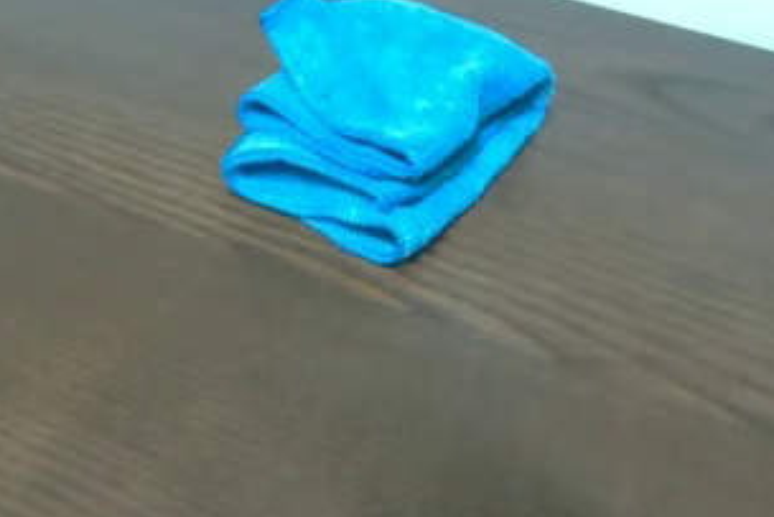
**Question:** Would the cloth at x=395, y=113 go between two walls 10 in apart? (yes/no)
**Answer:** Yes

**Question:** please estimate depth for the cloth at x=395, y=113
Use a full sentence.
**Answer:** Measured from the camera, the cloth at x=395, y=113 is 36.3 cm away.

